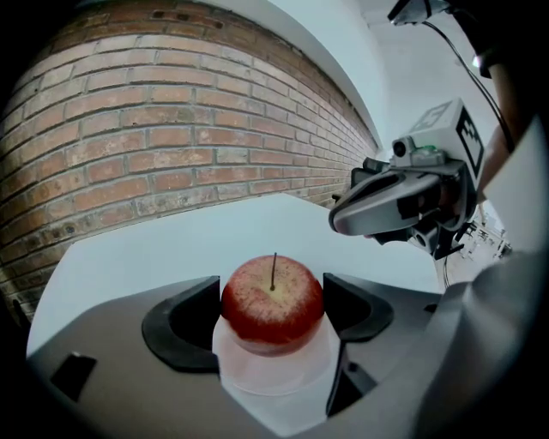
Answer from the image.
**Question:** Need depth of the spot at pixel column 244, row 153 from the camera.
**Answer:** Close to 16.0 inches.

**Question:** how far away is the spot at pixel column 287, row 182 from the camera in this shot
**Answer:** Estimated at 23.7 inches.

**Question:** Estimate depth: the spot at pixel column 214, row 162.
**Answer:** Its depth is about 13.9 inches.

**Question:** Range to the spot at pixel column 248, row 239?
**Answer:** That's 10.5 inches.

